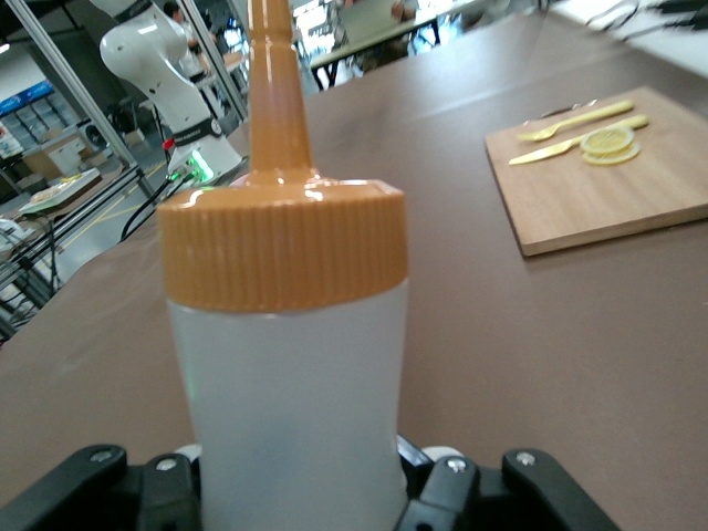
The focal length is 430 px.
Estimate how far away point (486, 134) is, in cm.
69.8
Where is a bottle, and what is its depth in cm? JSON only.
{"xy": [285, 268], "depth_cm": 6.5}
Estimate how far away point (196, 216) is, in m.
0.065
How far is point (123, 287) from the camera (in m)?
0.781
